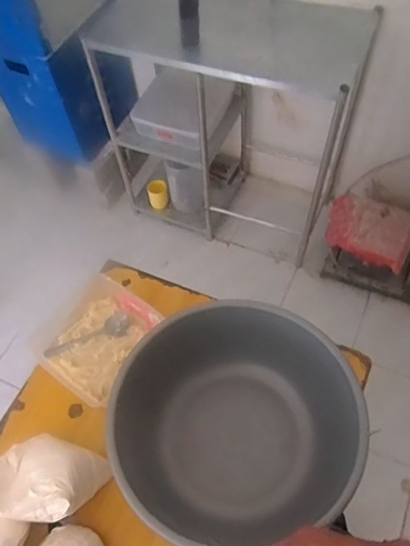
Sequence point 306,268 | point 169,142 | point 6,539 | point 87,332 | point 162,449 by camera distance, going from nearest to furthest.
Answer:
point 6,539 → point 162,449 → point 87,332 → point 169,142 → point 306,268

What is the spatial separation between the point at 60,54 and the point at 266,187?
0.963 m

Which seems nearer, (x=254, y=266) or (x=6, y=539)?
(x=6, y=539)

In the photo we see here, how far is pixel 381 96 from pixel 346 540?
1436 mm

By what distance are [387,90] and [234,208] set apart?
2.574ft

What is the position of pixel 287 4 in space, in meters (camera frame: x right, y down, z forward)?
(0.244, -0.790, 1.399)

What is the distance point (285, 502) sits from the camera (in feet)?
2.385

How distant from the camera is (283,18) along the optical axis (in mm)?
1434

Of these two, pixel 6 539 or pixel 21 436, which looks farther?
pixel 21 436

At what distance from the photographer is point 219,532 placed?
0.689 metres

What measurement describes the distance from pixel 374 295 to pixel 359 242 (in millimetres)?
259

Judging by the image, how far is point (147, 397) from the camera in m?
0.767

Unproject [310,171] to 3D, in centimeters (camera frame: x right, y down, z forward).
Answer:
(43.5, -41.5, 189.7)

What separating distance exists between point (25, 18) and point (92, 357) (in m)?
1.088

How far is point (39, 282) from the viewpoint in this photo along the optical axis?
6.095 feet

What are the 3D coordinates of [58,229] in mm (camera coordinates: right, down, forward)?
(-634, -185, 1959)

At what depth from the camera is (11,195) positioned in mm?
2045

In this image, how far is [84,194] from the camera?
1.901 m

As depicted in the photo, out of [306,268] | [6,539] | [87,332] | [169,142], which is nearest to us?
[6,539]

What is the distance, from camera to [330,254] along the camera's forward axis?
1.706 m

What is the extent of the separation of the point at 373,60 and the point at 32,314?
1.497 meters

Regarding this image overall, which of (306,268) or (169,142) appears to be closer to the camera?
(169,142)

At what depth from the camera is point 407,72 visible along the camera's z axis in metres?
1.410
